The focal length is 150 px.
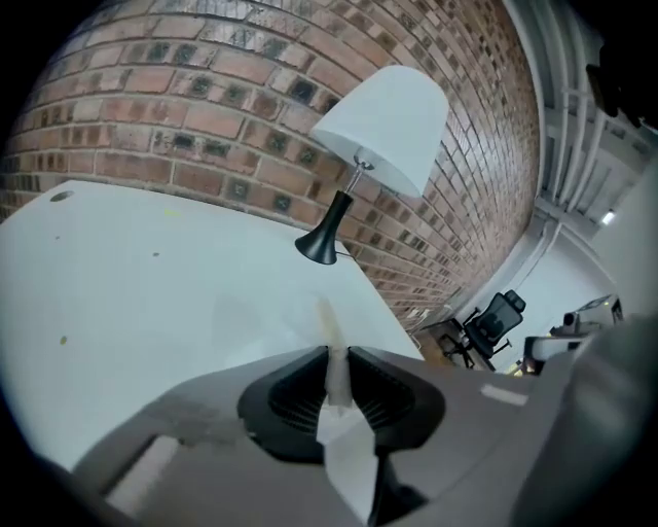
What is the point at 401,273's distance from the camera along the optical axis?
712 mm

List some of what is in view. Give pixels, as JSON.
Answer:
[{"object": "white table", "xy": [144, 289]}, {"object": "tissue", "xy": [329, 327]}]

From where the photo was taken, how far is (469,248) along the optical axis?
0.868 metres

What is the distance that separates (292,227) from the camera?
375 mm

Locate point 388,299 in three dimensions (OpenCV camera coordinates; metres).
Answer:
(0.302, 0.168, 0.833)

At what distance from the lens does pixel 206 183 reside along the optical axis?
247mm

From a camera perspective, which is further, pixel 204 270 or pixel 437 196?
pixel 437 196

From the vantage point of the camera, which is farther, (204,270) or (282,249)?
(282,249)

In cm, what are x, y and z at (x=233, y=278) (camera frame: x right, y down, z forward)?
(-12.2, 1.1, 17.0)

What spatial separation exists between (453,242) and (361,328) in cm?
84.9

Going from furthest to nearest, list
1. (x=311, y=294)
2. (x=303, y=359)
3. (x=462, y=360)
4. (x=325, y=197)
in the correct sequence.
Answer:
(x=462, y=360)
(x=325, y=197)
(x=311, y=294)
(x=303, y=359)

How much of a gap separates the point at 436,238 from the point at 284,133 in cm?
71.5

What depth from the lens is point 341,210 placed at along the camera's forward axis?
28.3 cm

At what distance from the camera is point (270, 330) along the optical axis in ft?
0.474

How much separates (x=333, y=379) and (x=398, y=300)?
893 mm

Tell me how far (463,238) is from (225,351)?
109.3 cm

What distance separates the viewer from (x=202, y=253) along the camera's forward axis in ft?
0.555

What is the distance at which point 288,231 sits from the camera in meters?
0.350
